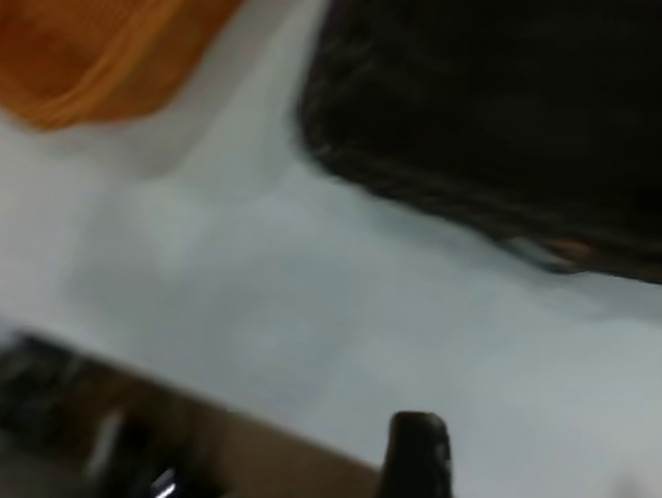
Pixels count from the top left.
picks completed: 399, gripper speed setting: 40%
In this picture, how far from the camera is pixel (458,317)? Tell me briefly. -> Somewhere near 46.2 centimetres.
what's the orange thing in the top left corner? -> An orange basket, partly cut off
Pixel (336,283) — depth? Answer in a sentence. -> I'd say 48.7 centimetres.
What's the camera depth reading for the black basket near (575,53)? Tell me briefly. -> Maybe 47.2 centimetres.
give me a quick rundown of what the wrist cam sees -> A blurry view of a white surface with an orange basket at the top left and a larger black, woven-looking basket at the top right. A dark gripper finger pokes in at the bottom edge. Past the table edge at the lower left there's a brownish floor area with some dark, out-of-focus clutter.
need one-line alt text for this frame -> Blurry wrist-camera view of an orange basket and a black basket on a white table.
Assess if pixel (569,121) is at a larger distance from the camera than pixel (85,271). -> No.
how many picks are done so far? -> 399 picks have been completed.
